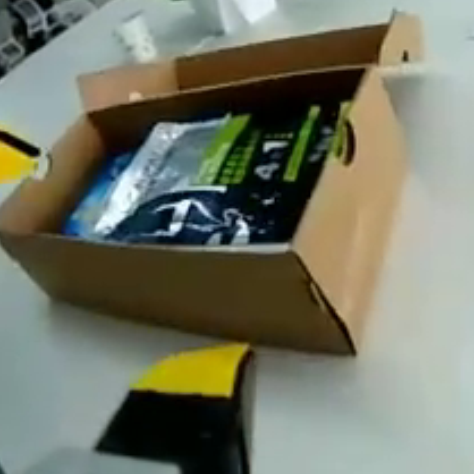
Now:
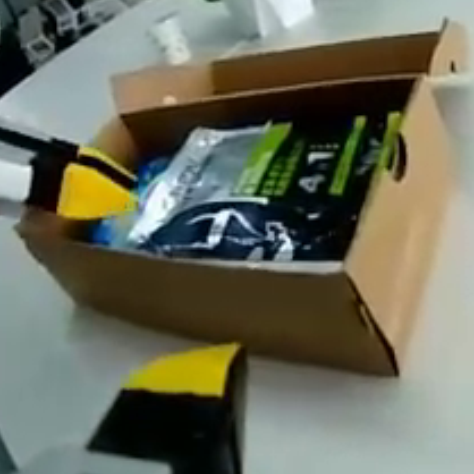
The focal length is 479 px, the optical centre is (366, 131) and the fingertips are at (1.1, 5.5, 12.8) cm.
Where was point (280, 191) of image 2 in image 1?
[237, 179]
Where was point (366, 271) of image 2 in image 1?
[315, 251]
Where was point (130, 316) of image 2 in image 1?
[101, 307]
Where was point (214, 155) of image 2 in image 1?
[175, 148]
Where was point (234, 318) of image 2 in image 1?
[194, 302]
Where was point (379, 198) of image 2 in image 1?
[326, 181]
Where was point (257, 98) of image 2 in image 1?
[216, 92]
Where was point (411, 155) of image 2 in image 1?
[359, 141]
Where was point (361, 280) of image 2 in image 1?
[310, 259]
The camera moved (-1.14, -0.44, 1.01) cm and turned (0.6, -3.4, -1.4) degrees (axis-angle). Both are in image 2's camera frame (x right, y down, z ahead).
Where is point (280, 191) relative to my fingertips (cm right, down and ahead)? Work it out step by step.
Same point in image 1: (237, 179)
Lens distortion: too large to triangulate
Depth ≈ 26.6 cm
Right of the camera = (x - centre x) × depth / focal length = (280 - 366) × 26.6 / 479 = -4.8 cm
Down from the camera = (y - centre y) × depth / focal length = (191 - 131) × 26.6 / 479 = 3.3 cm
From the fingertips = (right, down, depth) - fingertips = (-4.8, 3.3, 26.6) - (1.1, 5.5, 12.8) = (-5.9, -2.2, 13.8) cm
Between the fingers? no
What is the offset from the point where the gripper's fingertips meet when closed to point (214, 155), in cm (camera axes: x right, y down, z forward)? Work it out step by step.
Same point in image 1: (175, 148)
Lens distortion: too large to triangulate
Depth ≈ 31.7 cm
Right of the camera ≈ -10.5 cm
Down from the camera ≈ 1.6 cm
From the fingertips = (right, down, depth) - fingertips = (-10.5, 1.6, 31.7) - (1.1, 5.5, 12.8) = (-11.6, -3.9, 18.9) cm
Between the fingers? no
